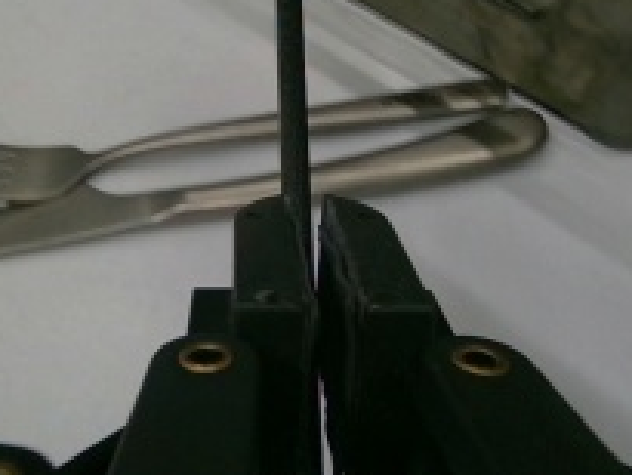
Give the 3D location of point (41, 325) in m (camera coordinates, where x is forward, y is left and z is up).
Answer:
(0.182, 0.077, -0.025)

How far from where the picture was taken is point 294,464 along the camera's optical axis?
7.9 cm

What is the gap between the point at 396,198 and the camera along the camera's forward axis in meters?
0.196

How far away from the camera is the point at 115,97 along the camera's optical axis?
0.220 metres

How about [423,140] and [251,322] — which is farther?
[423,140]

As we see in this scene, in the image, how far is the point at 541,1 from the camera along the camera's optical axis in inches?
6.96

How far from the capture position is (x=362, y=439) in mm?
78

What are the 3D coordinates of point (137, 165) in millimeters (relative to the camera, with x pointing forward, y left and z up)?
(207, 57, 23)

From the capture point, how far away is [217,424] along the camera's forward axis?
6.1 centimetres

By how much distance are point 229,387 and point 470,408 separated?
23 mm

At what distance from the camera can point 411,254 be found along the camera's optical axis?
187 millimetres

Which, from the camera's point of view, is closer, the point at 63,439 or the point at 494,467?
the point at 494,467

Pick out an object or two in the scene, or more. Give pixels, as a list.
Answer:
- chopstick [291,47]

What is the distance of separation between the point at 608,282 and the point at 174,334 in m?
0.113

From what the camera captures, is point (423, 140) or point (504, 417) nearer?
point (504, 417)

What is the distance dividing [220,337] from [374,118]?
143 millimetres

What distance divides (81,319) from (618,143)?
158 mm

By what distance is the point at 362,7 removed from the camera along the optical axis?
0.759 ft
